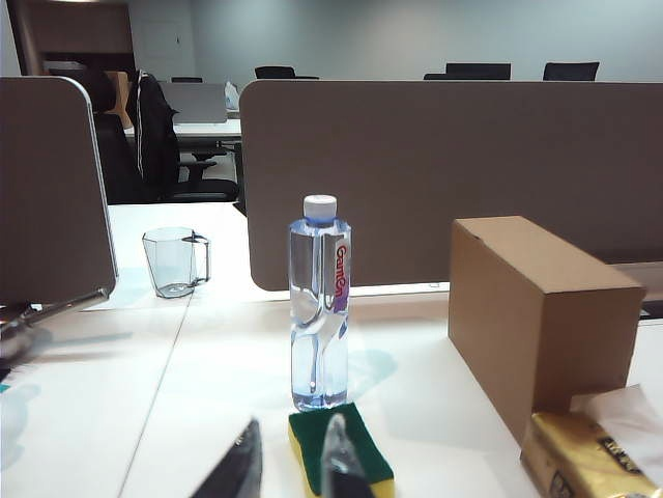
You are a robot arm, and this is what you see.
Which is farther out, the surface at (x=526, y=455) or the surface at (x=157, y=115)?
The surface at (x=157, y=115).
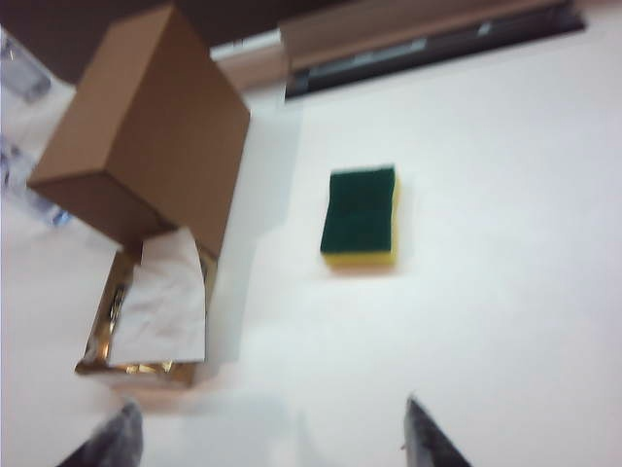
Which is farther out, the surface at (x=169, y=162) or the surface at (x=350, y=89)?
The surface at (x=350, y=89).
